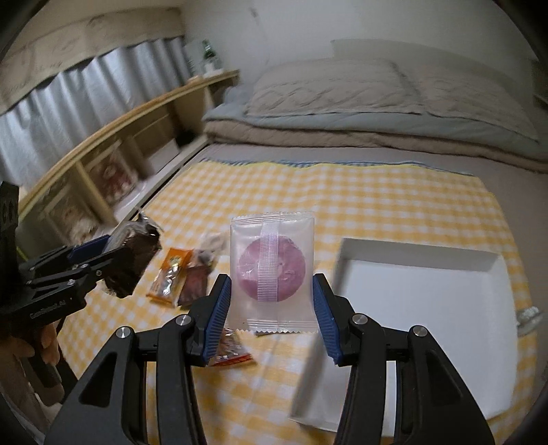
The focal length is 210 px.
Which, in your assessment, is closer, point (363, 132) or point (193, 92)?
point (363, 132)

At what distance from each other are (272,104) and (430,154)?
61.1 cm

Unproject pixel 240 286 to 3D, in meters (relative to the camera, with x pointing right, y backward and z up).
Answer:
(-0.019, -0.123, -0.037)

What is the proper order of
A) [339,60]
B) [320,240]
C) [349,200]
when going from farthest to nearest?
[339,60], [349,200], [320,240]

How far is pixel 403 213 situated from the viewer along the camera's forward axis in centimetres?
37.1

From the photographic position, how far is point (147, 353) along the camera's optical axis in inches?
2.37

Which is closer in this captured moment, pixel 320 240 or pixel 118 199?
pixel 320 240

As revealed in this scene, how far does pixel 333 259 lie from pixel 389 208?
17.1 cm

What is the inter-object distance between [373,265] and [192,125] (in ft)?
3.426

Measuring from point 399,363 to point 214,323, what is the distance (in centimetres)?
8.0

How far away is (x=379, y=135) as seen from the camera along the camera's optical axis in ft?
1.979

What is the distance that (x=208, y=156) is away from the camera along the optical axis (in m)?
0.784

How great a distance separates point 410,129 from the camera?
54.1 cm

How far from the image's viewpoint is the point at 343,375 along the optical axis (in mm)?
206

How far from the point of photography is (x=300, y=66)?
30.26 inches

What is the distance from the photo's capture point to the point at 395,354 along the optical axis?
6.1 cm

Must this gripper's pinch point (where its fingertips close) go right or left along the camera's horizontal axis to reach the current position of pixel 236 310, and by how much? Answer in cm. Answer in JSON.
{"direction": "left", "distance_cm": 2.3}

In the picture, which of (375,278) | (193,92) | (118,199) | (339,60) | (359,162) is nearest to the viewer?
(375,278)

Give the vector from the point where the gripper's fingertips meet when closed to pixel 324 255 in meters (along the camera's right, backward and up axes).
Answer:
(0.089, -0.227, -0.015)

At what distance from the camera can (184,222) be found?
50.1 centimetres

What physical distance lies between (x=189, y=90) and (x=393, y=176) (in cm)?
83.5

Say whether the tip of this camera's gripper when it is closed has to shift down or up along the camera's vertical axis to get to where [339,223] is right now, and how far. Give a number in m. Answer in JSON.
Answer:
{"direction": "up", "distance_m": 0.040}

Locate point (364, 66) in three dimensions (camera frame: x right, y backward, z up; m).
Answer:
(0.397, -0.654, 0.679)

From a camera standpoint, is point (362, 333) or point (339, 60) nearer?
point (362, 333)

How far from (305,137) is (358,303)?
0.605 m

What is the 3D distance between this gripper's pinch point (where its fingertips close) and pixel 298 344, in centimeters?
18.0

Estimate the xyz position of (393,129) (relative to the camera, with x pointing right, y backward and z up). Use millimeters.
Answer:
(403, -571, 317)
